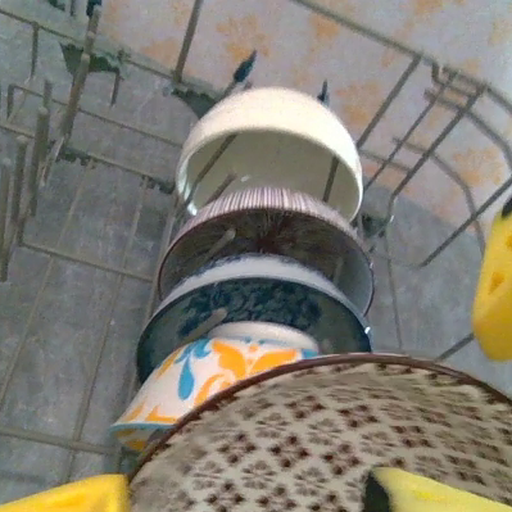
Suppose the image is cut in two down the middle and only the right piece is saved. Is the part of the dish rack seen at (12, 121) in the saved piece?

no

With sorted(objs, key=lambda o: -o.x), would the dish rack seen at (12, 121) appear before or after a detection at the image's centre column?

after

